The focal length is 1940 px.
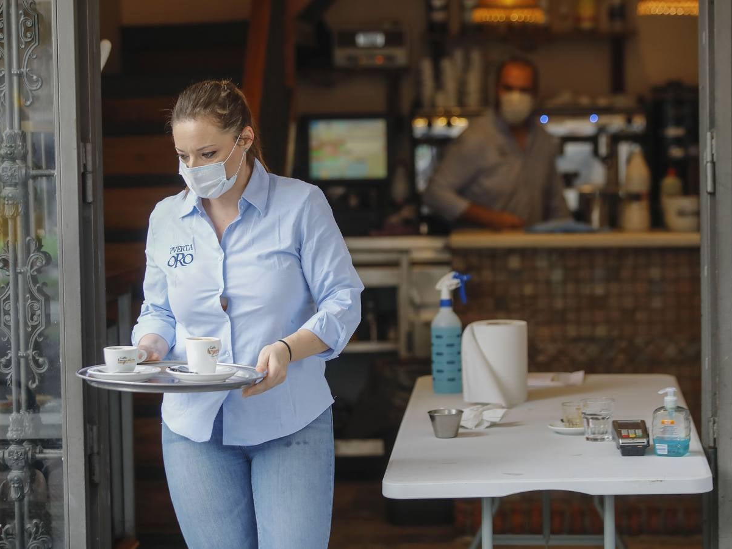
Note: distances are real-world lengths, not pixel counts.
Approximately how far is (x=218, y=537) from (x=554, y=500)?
4.46 meters

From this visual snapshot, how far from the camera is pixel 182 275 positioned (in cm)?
443

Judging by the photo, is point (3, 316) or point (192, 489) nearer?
point (192, 489)

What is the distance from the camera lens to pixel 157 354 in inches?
178

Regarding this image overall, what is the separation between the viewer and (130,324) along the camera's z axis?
778cm

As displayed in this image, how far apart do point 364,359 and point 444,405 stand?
5680 millimetres

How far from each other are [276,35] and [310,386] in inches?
285

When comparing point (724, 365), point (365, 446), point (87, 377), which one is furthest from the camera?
point (365, 446)

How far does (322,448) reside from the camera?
4.38 m

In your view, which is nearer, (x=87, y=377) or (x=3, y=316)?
(x=87, y=377)

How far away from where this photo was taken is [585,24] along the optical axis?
1505 cm

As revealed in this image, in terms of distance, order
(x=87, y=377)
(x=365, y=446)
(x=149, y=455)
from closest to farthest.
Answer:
(x=87, y=377) < (x=149, y=455) < (x=365, y=446)

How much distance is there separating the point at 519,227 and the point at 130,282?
339 centimetres

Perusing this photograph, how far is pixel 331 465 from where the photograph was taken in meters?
4.44

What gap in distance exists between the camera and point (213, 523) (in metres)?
4.33

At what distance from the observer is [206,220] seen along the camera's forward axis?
446 centimetres

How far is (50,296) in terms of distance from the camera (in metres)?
5.33

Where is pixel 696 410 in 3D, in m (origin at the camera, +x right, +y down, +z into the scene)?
(1.66, 0.68, 9.74)

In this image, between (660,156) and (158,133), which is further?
(660,156)

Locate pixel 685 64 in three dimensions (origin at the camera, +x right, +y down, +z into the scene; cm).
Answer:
(257, -169, 1565)

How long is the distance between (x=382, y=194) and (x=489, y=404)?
9697 millimetres

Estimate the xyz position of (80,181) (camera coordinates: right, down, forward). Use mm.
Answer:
(-772, -251, 5252)

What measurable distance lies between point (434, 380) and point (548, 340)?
11.2ft
